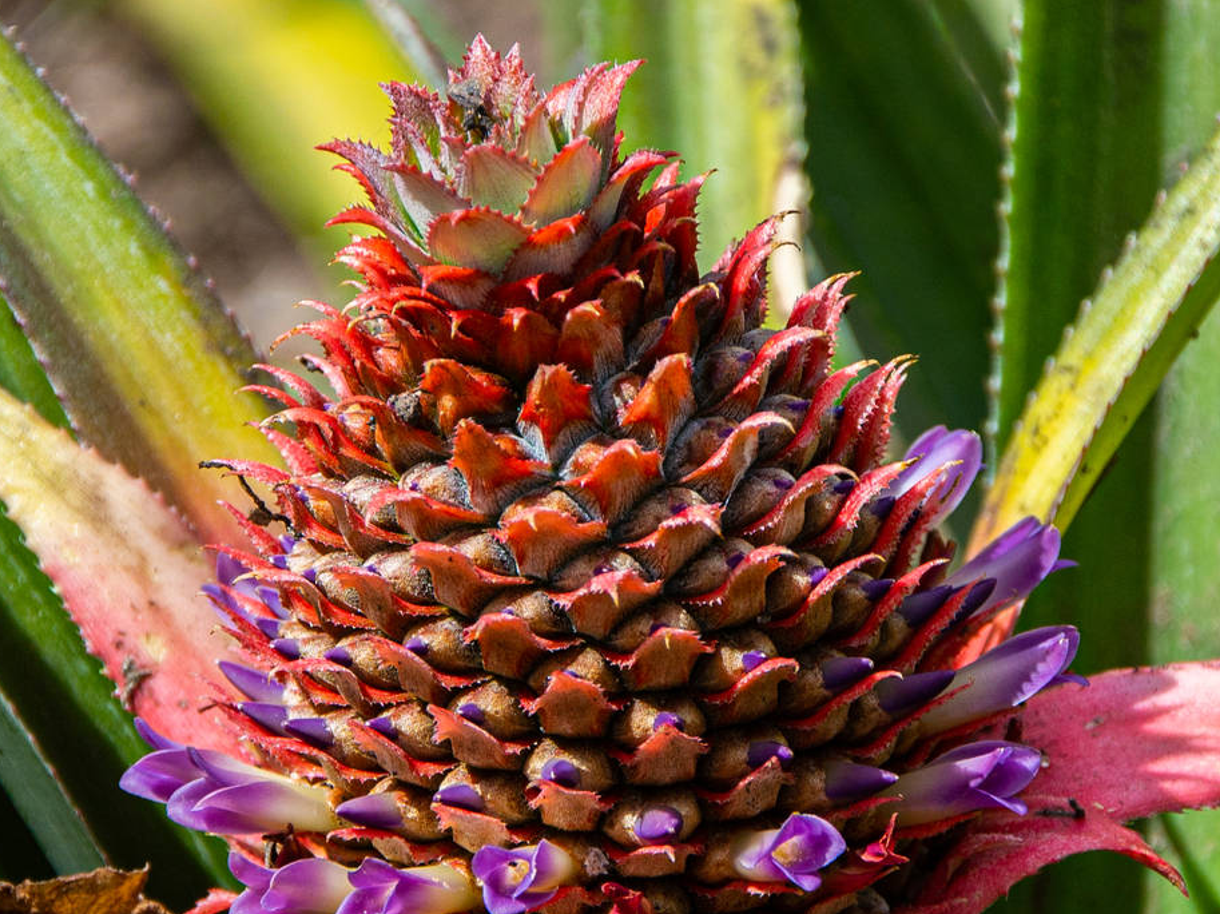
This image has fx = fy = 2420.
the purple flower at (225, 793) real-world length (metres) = 0.02
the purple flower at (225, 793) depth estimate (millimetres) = 251
